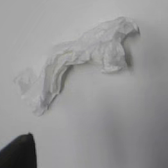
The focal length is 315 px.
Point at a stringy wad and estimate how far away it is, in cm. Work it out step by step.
Pixel: (78, 62)
Endpoints: (22, 94), (138, 30)
Size in pixels = √((138 - 22)² + (94 - 30)²) = 132 px
True size ≈ 10.7 cm
Distance from the camera = focal length · true size / size in pixels = 315 · 10.7 / 132 = 25.5 cm
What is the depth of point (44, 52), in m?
0.26
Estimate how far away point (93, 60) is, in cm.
25.2
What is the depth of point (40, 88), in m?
0.26
